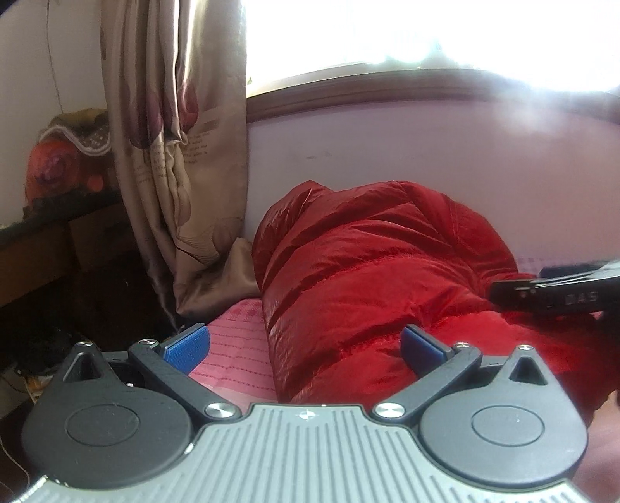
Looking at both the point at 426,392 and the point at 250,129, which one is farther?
the point at 250,129

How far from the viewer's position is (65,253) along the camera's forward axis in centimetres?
50.9

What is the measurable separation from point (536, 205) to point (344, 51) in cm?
48.8

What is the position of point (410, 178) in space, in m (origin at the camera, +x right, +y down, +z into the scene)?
(0.186, -0.142, 0.477)

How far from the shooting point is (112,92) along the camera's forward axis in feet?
1.610

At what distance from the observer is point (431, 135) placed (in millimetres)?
436

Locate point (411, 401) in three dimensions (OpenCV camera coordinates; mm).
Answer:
(27, 36, 64)

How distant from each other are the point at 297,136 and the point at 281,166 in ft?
0.241

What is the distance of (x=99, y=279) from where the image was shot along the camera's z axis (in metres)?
0.587

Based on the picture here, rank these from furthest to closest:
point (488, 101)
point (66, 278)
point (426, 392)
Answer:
1. point (66, 278)
2. point (488, 101)
3. point (426, 392)

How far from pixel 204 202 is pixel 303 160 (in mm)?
221

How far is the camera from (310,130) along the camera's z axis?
530 millimetres

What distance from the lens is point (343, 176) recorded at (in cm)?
52.7

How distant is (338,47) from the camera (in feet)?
1.642

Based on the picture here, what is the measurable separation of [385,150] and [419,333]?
43.5 cm

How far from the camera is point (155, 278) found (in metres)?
0.615

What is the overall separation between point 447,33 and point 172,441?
0.669m

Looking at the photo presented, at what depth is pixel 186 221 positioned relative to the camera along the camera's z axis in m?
0.528

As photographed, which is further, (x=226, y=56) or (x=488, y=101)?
(x=226, y=56)

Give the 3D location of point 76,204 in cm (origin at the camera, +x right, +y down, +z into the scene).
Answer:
(-55.3, -13.3, 53.3)

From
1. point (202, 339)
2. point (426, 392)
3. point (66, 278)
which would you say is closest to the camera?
point (426, 392)

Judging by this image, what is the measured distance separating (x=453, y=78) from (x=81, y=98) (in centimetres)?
111.0
